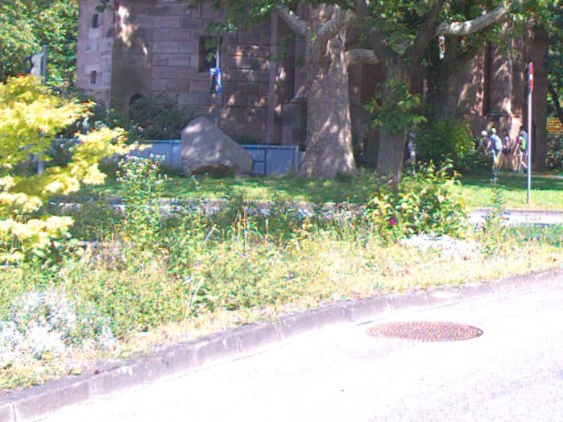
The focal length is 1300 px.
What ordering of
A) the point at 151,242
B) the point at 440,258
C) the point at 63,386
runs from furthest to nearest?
the point at 440,258 > the point at 151,242 > the point at 63,386

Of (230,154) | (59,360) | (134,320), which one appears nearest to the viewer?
(59,360)

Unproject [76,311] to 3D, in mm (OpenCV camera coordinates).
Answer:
(-1255, 581, 8206)

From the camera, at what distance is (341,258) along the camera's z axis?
11.7 m

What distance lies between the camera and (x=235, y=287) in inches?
375

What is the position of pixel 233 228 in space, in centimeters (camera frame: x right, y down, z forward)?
(-43, 15, 1190)

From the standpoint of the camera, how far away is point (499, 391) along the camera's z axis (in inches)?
295

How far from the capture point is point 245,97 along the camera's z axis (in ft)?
167

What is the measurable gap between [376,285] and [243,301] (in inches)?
55.0

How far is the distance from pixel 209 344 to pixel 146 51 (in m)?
43.8

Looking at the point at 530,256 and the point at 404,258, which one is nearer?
the point at 404,258

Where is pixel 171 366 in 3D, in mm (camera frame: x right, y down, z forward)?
(-645, 874, 7839)

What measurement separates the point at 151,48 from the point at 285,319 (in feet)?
142

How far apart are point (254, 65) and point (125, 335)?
1709 inches

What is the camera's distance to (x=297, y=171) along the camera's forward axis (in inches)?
1225

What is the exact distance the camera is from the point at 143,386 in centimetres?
758

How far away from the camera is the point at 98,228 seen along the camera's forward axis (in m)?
12.2

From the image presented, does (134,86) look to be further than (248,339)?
Yes

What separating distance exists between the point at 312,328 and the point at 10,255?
319 cm

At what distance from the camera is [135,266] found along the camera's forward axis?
10.8 m

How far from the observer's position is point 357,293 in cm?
1018

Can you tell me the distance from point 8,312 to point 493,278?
4.85 metres

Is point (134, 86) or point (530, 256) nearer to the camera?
point (530, 256)
